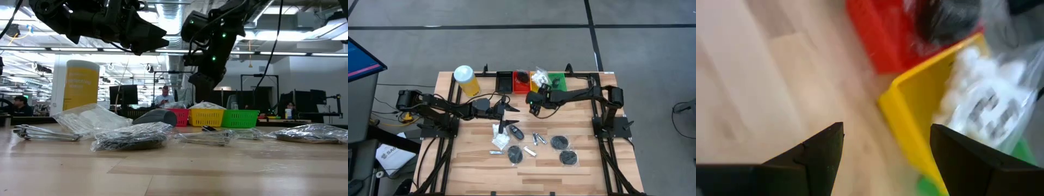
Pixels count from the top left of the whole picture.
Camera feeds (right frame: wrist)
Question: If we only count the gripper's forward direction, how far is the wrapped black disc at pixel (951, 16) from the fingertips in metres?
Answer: 0.124 m

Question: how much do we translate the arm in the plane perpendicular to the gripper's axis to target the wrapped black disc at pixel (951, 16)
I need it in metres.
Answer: 0.082 m to the right and 0.073 m up

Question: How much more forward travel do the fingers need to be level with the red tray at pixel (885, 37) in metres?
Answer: 0.068 m

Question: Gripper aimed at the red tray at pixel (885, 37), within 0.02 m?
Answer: no

